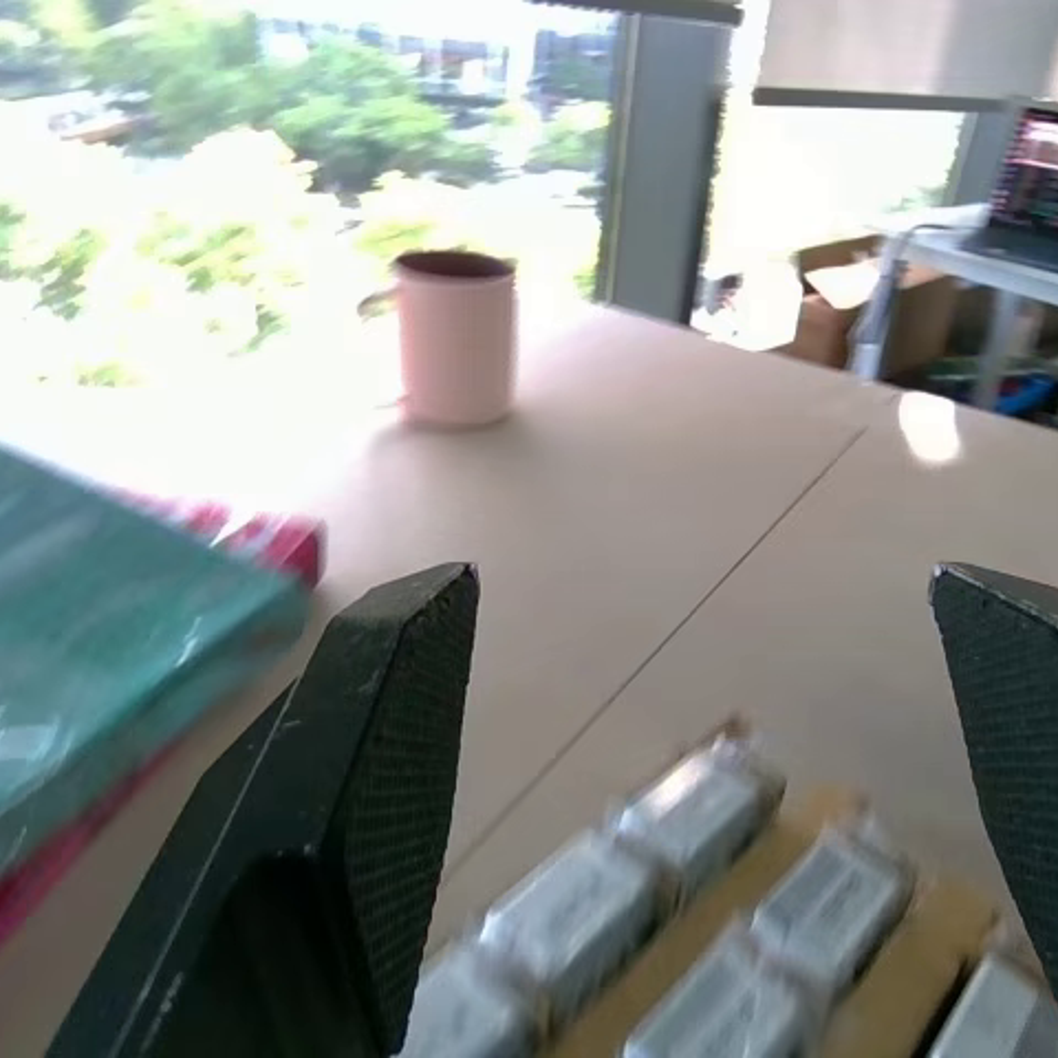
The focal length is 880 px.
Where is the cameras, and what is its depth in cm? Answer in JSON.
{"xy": [649, 871], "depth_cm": 21.7}
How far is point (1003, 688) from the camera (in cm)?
8.6
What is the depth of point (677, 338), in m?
0.756
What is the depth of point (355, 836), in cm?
6.3
